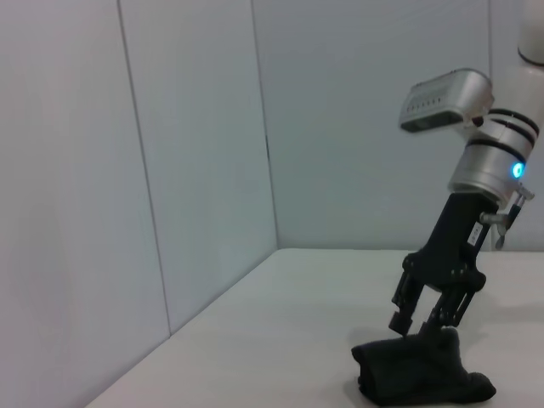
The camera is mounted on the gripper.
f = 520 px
Operator: I need to know which of pixel (229,375) and pixel (196,155) is farther from the camera.
Robot: pixel (196,155)
Operator: Who is nearer to the camera, pixel (89,372) or pixel (349,150)?
Robot: pixel (89,372)
Operator: What's the range from the camera to pixel (104,137)? In mm, please. Number only.
Robot: 580
Operator: I'm wondering how far pixel (89,372) is from pixel (316,116). In mm, please. Number only.
Robot: 587
Operator: How much is the distance from pixel (229,375) to pixel (43,201)? In mm, please. Number only.
Robot: 270
Operator: Which sits closer to the camera, pixel (43,201) or pixel (316,116), in this frame?
Robot: pixel (43,201)
